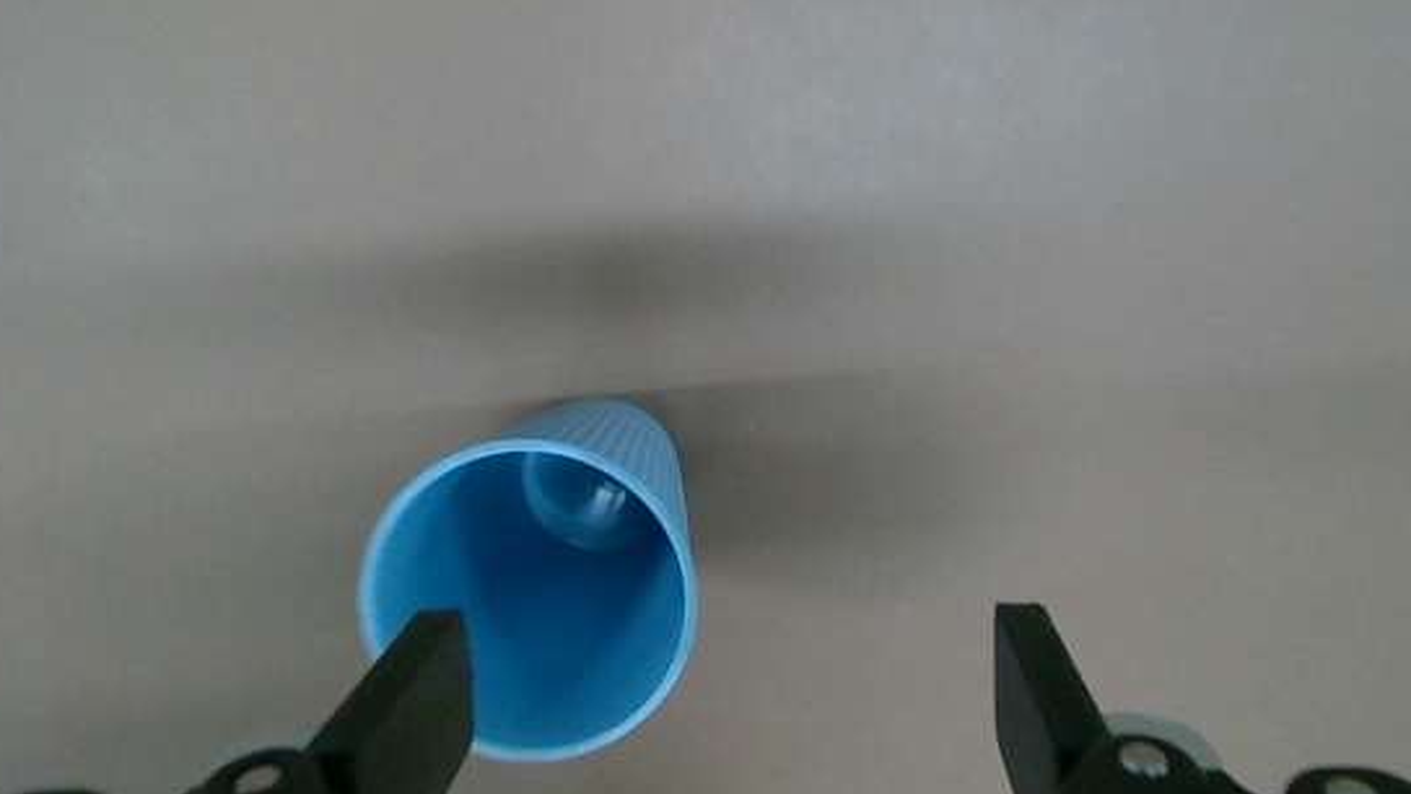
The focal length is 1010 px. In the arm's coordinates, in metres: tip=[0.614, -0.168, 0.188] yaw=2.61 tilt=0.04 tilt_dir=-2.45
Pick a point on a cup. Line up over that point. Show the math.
Cup: pixel (538, 590)
Spot straight below the gripper: (753, 398)
Offset right in the picture ≈ -0.070 m
Offset up in the picture ≈ -0.054 m
Picture right, in the arm's axes = (cos(yaw), sin(yaw)) = (cos(2.61), sin(2.61)) = (-0.862, 0.507)
Picture up, in the arm's axes = (-sin(yaw), cos(yaw)) = (-0.507, -0.862)
Move = offset right × picture right + offset up × picture up = -0.070 × (-0.862, 0.507) + (-0.054) × (-0.507, -0.862) = (0.088, 0.011) m
Goal = tip + move = (0.614, -0.168) + (0.088, 0.011) = (0.702, -0.157) m
Distance to move = √(0.088² + 0.011²) = 0.089 m
Already lined up (within 0.02 m)? 0.089 ≥ 0.02, so no
